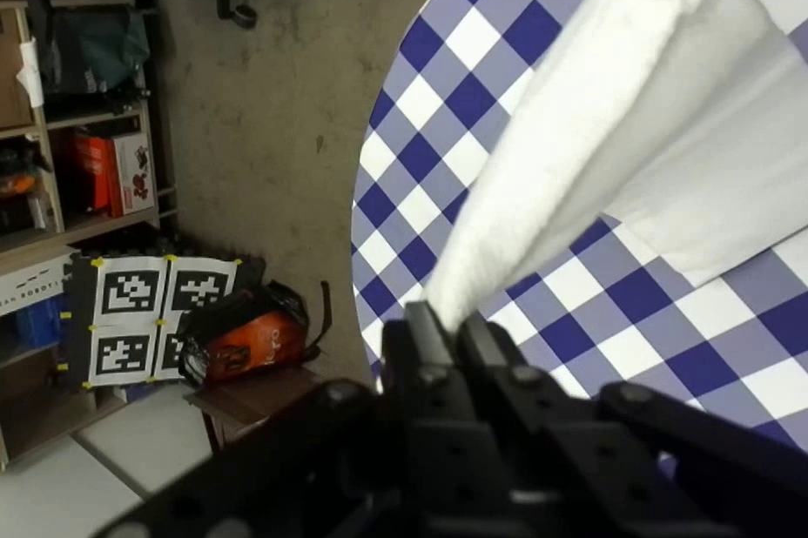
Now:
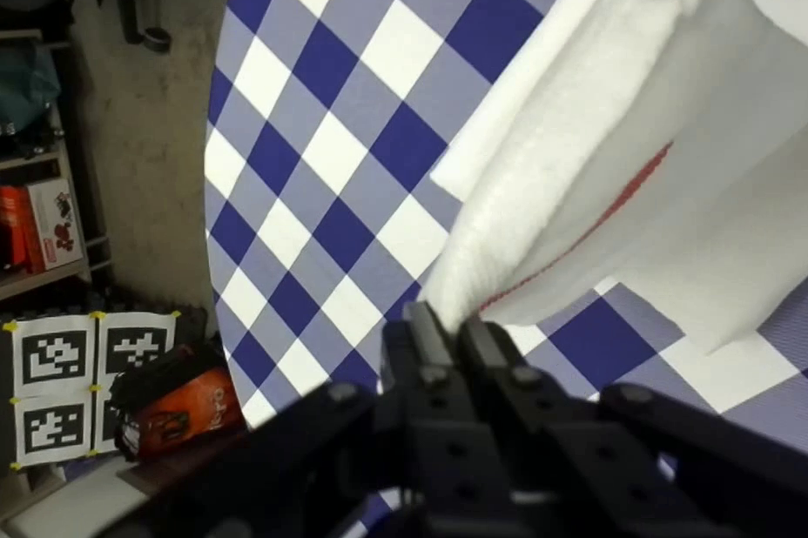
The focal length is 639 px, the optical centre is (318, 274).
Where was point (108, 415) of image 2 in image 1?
[169, 347]
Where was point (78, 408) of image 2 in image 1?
[144, 339]
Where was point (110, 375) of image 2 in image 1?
[175, 312]
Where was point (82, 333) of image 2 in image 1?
[155, 273]
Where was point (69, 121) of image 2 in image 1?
[150, 82]
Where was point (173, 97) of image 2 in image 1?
[253, 69]
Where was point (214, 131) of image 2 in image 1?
[372, 133]
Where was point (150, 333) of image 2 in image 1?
[213, 277]
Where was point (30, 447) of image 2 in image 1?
[100, 369]
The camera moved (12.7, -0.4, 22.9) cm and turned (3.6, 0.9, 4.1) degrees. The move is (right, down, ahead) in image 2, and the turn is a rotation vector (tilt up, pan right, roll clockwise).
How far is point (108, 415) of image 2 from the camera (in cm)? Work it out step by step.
Match in image 1: (169, 347)
Lens distortion: small
With the camera's turn undone = (169, 347) rotated by (-3.6, -0.9, -4.1) degrees = (164, 399)
Parallax in x = 164 - 108 = 56 px
Pixels from centre = 164 - 318 = -154 px
Depth = (focal length * move right - pixels from centre * move ahead) / parallax = (639 * 12.7 - (-154) * 22.9) / 56 = (8115.3 - (-3526.6)) / 56 = 11641.9 / 56 = 207.9 cm
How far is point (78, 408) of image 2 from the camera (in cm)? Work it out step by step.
Match in image 1: (144, 339)
Lens distortion: small
With the camera's turn undone = (144, 339) rotated by (-3.6, -0.9, -4.1) degrees = (138, 393)
Parallax in x = 138 - 78 = 60 px
Pixels from centre = 138 - 318 = -180 px
Depth = (focal length * move right - pixels from centre * move ahead) / parallax = (639 * 12.7 - (-180) * 22.9) / 60 = (8115.3 - (-4122)) / 60 = 12237.3 / 60 = 204.0 cm
